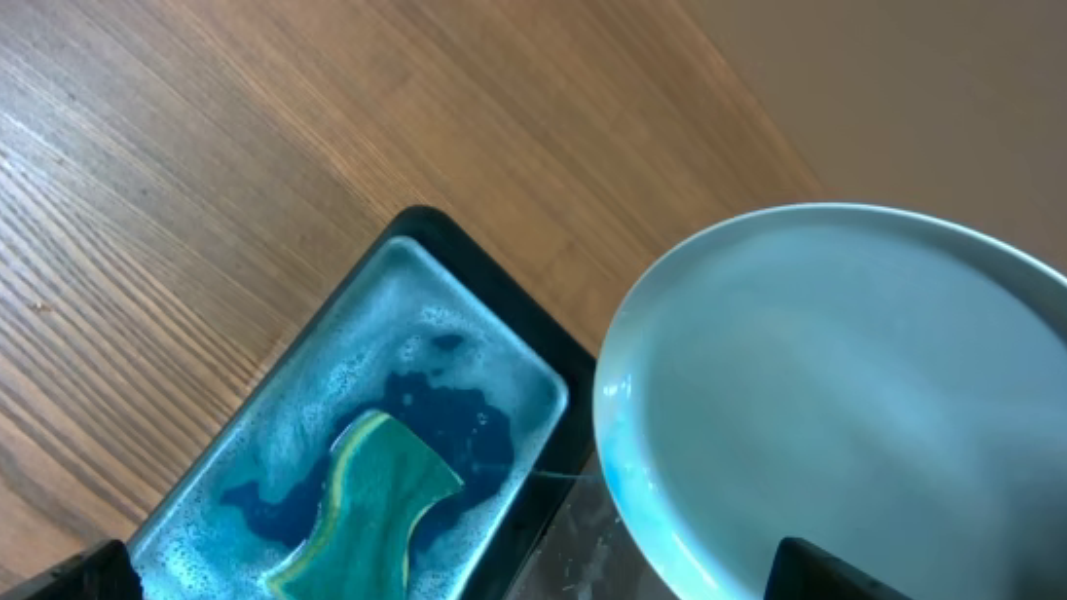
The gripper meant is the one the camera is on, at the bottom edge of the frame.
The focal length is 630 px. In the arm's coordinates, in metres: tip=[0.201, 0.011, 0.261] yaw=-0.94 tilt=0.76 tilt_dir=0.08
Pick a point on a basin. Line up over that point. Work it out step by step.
Basin: pixel (252, 449)
Where the gripper would land: (224, 488)
Gap right in the image ≈ 0.013 m
Gap up in the image ≈ 0.021 m
Image right, in the arm's axes = (cos(yaw), sin(yaw)) = (cos(-0.94), sin(-0.94)) = (0.590, -0.808)
Image up, in the arm's axes = (-sin(yaw), cos(yaw)) = (0.808, 0.590)
Move = gap right × image right + gap up × image up = 0.013 × (0.590, -0.808) + 0.021 × (0.808, 0.590) = (0.025, 0.002) m
Goal = tip + move = (0.201, 0.011) + (0.025, 0.002) = (0.226, 0.013) m
Distance to move = √(0.025² + 0.002²) = 0.025 m
Lined up before moving (within 0.02 m)? 0.025 ≥ 0.02, so no
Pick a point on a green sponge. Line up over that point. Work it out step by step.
Green sponge: pixel (361, 536)
Where the gripper would land: (224, 488)
Gap right in the image ≈ 0.077 m
Gap up in the image ≈ -0.028 m
Image right, in the arm's axes = (cos(yaw), sin(yaw)) = (cos(-0.94), sin(-0.94)) = (0.590, -0.808)
Image up, in the arm's axes = (-sin(yaw), cos(yaw)) = (0.808, 0.590)
Move = gap right × image right + gap up × image up = 0.077 × (0.590, -0.808) + (-0.028) × (0.808, 0.590) = (0.023, -0.079) m
Goal = tip + move = (0.201, 0.011) + (0.023, -0.079) = (0.224, -0.068) m
Distance to move = √(0.023² + (-0.079)²) = 0.082 m
Lined up before moving (within 0.02 m)? 0.082 ≥ 0.02, so no
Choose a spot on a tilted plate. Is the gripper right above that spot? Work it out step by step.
Tilted plate: pixel (884, 429)
Where the gripper would land: (224, 488)
Gap right in the image ≈ 0.182 m
Gap up in the image ≈ 0.028 m
Image right, in the arm's axes = (cos(yaw), sin(yaw)) = (cos(-0.94), sin(-0.94)) = (0.590, -0.808)
Image up, in the arm's axes = (-sin(yaw), cos(yaw)) = (0.808, 0.590)
Move = gap right × image right + gap up × image up = 0.182 × (0.590, -0.808) + 0.028 × (0.808, 0.590) = (0.130, -0.131) m
Goal = tip + move = (0.201, 0.011) + (0.130, -0.131) = (0.331, -0.120) m
Distance to move = √(0.130² + (-0.131)²) = 0.185 m
Lined up (within 0.02 m)? 0.185 ≥ 0.02, so no
